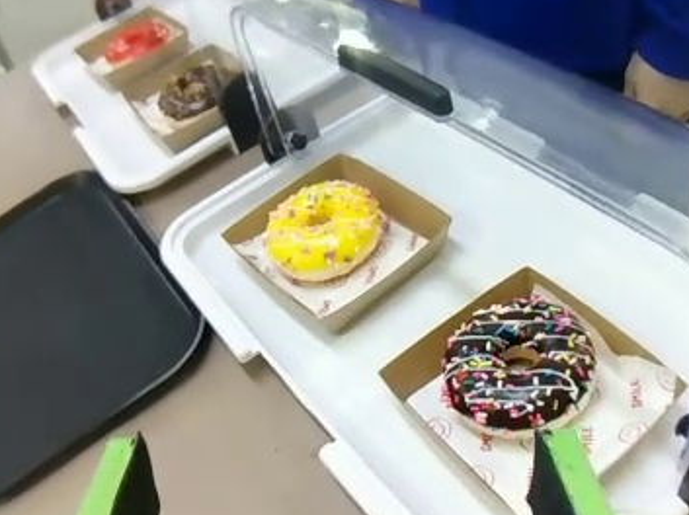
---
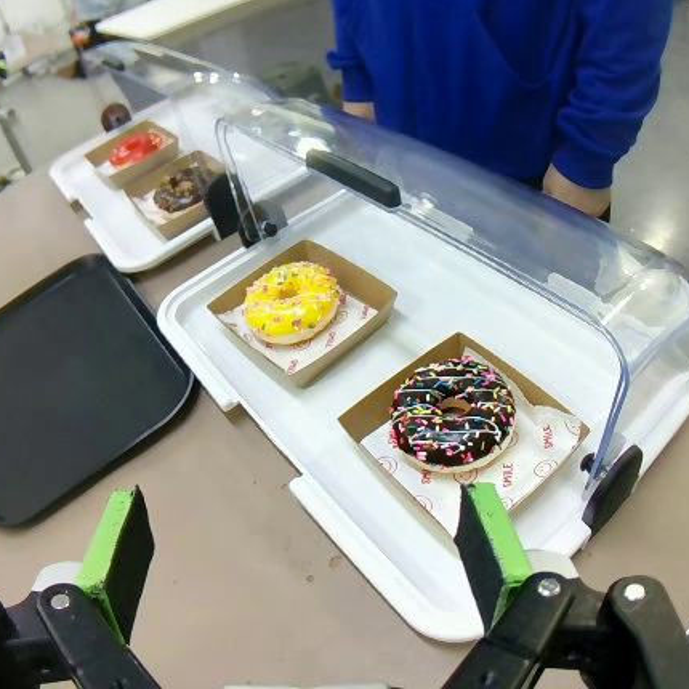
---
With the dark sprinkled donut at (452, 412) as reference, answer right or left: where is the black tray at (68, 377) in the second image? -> left
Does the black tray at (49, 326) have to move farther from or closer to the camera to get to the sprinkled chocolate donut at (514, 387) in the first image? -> closer
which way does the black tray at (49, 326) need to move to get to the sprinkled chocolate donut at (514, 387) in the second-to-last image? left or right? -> right
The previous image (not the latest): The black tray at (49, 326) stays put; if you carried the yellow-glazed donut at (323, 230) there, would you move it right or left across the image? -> left
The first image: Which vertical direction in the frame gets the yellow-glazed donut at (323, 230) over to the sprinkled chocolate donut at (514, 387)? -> down
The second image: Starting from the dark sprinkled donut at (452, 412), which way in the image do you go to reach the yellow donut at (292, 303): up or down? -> up
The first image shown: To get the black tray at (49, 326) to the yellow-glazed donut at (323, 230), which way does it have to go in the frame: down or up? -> up
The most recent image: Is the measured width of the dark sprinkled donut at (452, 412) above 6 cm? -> yes
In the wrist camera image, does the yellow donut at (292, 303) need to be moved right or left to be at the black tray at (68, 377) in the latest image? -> left
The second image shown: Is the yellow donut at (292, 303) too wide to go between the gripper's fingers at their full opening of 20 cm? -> no
